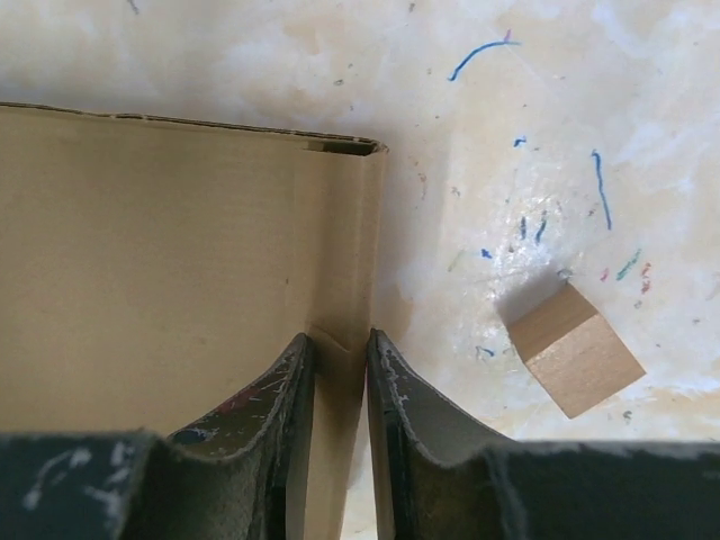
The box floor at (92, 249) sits 161 mm from the camera.
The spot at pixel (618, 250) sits 151 mm from the camera.
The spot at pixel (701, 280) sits 152 mm from the camera.
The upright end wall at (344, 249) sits 147 mm from the camera.
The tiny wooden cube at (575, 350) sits 135 mm from the camera.
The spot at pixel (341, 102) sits 147 mm from the camera.
